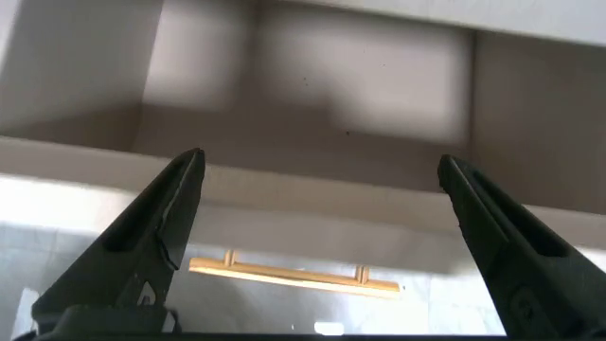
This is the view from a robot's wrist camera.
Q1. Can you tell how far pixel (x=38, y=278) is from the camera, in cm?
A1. 58.8 centimetres.

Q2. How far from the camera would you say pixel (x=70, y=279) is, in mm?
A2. 75 millimetres.

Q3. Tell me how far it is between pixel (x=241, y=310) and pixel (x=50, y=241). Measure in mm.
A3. 397 millimetres.

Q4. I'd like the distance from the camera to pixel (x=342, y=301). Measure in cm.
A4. 61.1 centimetres.

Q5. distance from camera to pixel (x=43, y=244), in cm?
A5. 59.9 centimetres.

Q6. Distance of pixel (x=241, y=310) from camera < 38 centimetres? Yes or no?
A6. No.

